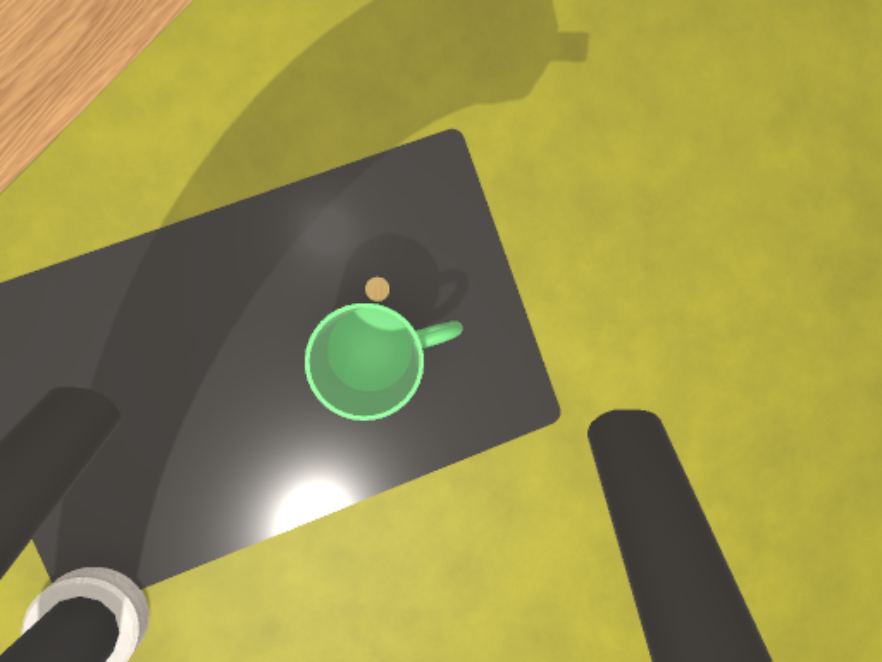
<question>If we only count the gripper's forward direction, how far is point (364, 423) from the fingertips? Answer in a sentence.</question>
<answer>For the fingertips to be even with point (364, 423), the arm must advance 25.5 cm.</answer>
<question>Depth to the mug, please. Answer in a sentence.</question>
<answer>The depth of the mug is 44.4 cm.</answer>
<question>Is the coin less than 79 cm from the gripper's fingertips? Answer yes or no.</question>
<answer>Yes</answer>
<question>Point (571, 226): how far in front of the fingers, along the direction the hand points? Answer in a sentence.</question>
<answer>Along where the gripper points, the separation between its tips and point (571, 226) is 37.1 cm.</answer>
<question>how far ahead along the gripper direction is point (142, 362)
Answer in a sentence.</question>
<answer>Ignoring sideways offset, point (142, 362) is ahead of the fingertips along the approach axis by 26.3 cm.</answer>
